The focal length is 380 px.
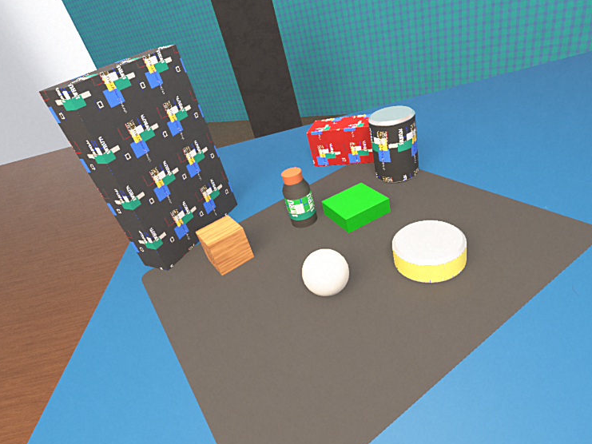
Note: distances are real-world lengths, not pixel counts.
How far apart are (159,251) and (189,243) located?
6.0 cm

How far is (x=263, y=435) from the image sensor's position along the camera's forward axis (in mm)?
341

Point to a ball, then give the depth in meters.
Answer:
(325,272), 0.431 meters

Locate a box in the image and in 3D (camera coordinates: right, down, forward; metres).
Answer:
(146, 151), at (-0.211, -0.100, 0.543)

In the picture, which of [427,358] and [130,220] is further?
[130,220]

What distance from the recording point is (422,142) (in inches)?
29.49

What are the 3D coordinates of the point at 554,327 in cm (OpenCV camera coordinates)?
(24.7, 10.0, 35.8)

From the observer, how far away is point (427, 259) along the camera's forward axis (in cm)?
42.5

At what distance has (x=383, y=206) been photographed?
569mm

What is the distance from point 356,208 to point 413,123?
16.8cm

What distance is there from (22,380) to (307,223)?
5.902 ft

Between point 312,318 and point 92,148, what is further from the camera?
point 92,148

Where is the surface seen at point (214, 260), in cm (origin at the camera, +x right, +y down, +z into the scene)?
(-11.6, 5.5, 54.2)

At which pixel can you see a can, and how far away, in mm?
(394, 144), 602 mm

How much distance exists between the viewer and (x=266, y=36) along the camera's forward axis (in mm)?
1976

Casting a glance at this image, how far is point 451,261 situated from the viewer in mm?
421

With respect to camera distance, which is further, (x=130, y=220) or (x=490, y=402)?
(x=130, y=220)

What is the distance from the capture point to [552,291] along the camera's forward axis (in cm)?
39.1

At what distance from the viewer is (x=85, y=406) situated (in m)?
0.418

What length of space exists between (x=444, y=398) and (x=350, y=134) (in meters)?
0.497
